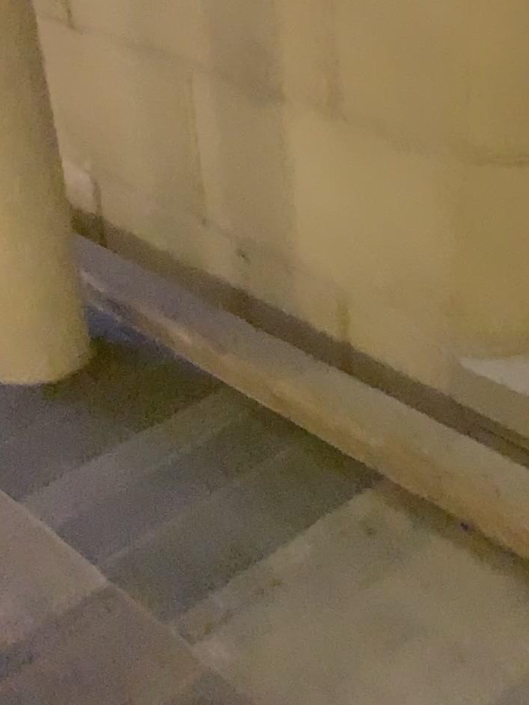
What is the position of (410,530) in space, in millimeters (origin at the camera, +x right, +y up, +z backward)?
(252, -306, -2070)

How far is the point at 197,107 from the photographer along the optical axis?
2718mm

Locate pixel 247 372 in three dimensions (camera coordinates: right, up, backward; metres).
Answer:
(-0.03, -0.04, -2.44)

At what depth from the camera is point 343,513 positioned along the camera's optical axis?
212cm

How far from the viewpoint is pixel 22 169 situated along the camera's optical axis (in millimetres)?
2376

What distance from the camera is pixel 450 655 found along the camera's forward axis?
71.5 inches

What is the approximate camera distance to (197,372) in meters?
2.54

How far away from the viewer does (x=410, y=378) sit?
8.11 ft

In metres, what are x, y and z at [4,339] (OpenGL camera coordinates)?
(-0.54, 0.03, -2.55)

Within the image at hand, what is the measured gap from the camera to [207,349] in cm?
252

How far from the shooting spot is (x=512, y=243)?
2.20m

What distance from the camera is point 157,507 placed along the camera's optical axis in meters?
2.19
